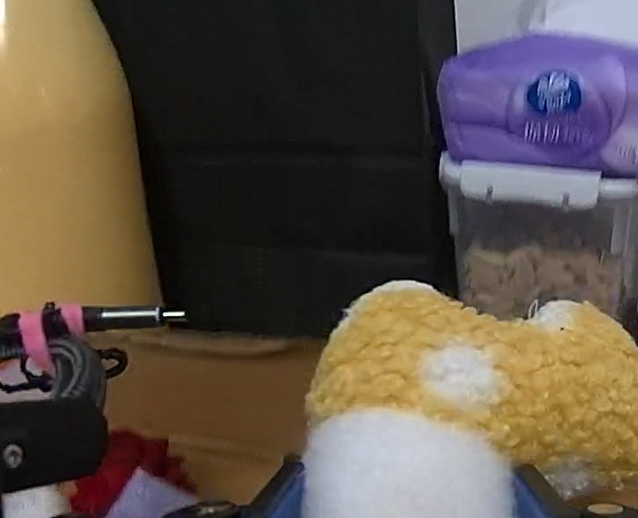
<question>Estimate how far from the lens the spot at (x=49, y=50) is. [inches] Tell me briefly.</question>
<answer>The spot at (x=49, y=50) is at a depth of 13.0 inches.</answer>
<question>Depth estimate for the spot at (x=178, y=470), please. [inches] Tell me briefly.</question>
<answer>From the viewpoint of this photo, the spot at (x=178, y=470) is 10.7 inches away.</answer>
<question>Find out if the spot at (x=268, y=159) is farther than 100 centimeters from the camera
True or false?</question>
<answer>False</answer>
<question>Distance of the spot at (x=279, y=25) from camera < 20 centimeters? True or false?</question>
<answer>False</answer>
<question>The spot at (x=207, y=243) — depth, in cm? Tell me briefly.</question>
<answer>The distance between the lens and the spot at (x=207, y=243) is 46.2 centimeters.</answer>
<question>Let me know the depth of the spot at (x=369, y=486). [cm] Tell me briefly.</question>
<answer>The estimated depth of the spot at (x=369, y=486) from the camera is 11.6 centimeters.</answer>
